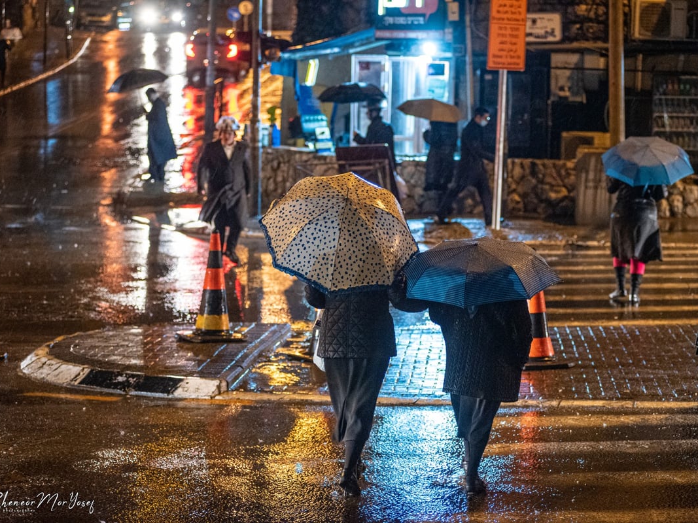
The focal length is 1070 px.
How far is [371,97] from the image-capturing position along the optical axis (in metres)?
20.0

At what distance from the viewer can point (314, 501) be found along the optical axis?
576 cm

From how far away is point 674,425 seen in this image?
7262 mm

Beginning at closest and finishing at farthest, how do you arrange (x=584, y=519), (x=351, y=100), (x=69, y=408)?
1. (x=584, y=519)
2. (x=69, y=408)
3. (x=351, y=100)

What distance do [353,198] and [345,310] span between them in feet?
2.02

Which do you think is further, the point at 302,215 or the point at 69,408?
the point at 69,408

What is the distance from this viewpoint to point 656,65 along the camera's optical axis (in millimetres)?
21953

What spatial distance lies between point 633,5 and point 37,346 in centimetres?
1581

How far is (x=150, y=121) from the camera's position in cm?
2177

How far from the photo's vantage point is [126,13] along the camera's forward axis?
47.2 metres

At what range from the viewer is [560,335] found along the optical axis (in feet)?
34.0

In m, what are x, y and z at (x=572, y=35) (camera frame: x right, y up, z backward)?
(4.57, 4.63, -21.83)

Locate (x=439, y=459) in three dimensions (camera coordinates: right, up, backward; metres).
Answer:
(0.56, -1.22, -6.55)

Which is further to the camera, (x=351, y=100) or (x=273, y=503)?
(x=351, y=100)

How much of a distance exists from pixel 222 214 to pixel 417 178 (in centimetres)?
710

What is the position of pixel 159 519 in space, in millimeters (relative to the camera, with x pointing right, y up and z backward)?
(-966, -1318, -5470)

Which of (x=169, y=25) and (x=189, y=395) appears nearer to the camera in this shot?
(x=189, y=395)

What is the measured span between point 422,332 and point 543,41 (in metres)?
12.7

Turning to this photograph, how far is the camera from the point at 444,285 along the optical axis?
18.2 feet

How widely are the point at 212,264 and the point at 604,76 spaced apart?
14.4 meters

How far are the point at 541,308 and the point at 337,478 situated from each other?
3.38 metres

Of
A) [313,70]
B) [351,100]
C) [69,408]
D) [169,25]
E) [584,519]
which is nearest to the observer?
[584,519]

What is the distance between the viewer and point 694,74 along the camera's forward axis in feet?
71.7
